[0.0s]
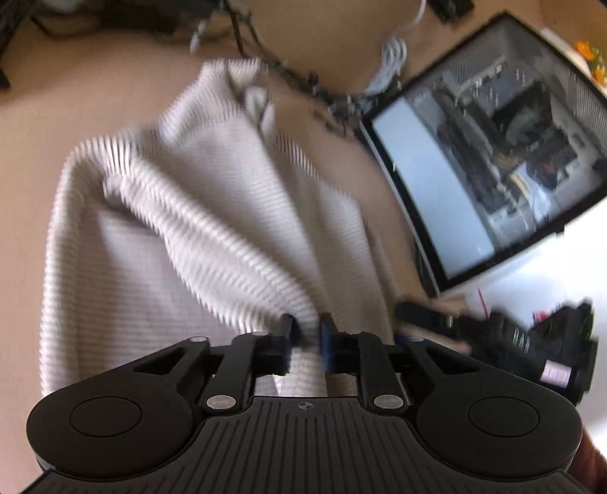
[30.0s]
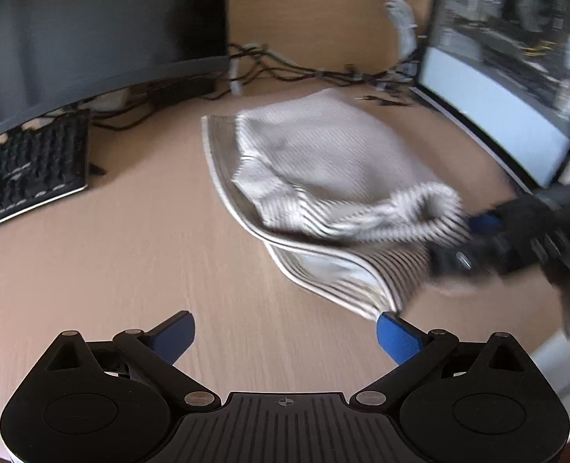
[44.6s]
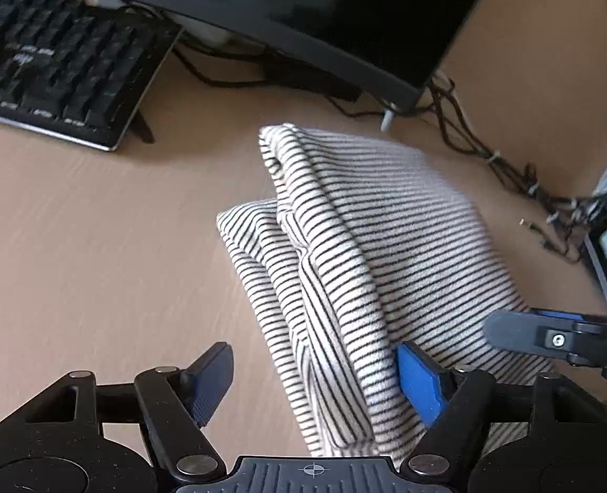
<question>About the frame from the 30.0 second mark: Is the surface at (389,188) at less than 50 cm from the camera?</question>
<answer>Yes</answer>
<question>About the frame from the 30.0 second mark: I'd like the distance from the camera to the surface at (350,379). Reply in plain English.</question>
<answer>17.1 cm from the camera.</answer>
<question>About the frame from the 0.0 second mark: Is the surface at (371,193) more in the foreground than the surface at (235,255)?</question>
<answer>No</answer>
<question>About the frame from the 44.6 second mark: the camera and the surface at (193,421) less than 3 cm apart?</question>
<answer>No</answer>
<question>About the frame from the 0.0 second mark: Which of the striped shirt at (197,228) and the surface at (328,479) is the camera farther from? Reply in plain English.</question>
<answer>That's the striped shirt at (197,228).</answer>
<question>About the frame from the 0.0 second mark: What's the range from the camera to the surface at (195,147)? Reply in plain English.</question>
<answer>17.9 cm from the camera.</answer>
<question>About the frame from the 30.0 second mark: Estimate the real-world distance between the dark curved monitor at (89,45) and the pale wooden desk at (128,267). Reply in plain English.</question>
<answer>Just about 27.0 cm.</answer>
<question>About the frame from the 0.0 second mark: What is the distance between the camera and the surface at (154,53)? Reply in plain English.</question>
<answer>Close to 24.0 cm.</answer>
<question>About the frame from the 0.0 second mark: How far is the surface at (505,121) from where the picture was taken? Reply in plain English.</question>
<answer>That's 33.1 cm.</answer>
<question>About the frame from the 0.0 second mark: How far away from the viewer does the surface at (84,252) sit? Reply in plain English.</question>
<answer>It's about 11.4 cm away.</answer>
